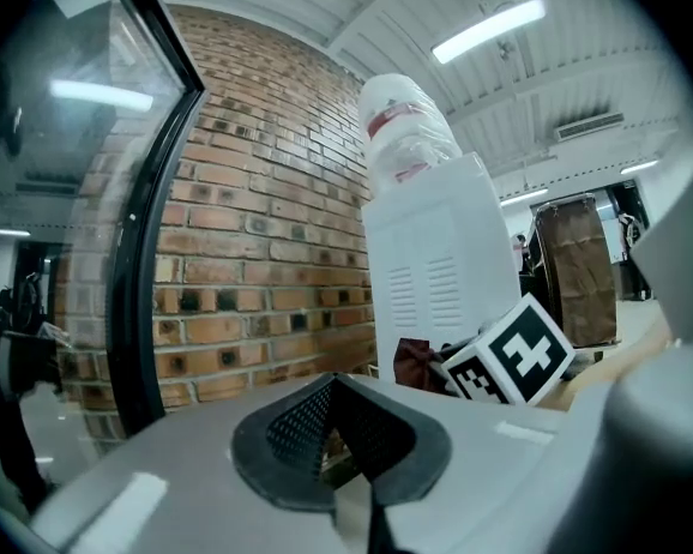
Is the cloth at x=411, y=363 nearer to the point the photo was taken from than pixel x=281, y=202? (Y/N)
Y
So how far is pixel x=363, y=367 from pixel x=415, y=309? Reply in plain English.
Taking depth into account, pixel x=363, y=367 and pixel x=415, y=309 are 32.7cm apart.
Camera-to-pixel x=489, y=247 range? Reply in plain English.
The depth at pixel x=489, y=247 is 24.2cm.
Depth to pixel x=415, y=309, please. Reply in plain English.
From the lens, pixel x=415, y=309 is about 32.9cm away.
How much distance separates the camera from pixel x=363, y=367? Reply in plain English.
The distance from the camera to pixel x=363, y=367 is 54.8cm.
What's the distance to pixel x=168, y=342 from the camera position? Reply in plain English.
Looking through the camera, pixel x=168, y=342 is about 23.3cm away.
